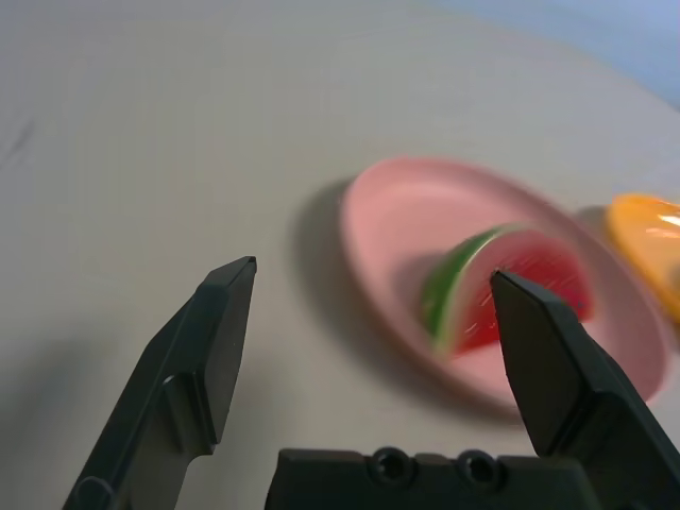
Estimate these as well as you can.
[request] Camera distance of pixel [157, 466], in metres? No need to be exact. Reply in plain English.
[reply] Looking through the camera, pixel [157, 466] is about 0.07 metres away.
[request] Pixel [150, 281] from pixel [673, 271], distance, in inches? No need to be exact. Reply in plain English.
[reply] As the crow flies, pixel [150, 281] to pixel [673, 271] is 13 inches.
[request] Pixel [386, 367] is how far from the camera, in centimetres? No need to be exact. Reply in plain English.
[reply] Measured from the camera, pixel [386, 367] is 19 centimetres away.
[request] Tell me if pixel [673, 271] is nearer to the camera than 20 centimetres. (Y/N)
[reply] N
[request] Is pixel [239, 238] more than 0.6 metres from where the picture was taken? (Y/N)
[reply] N
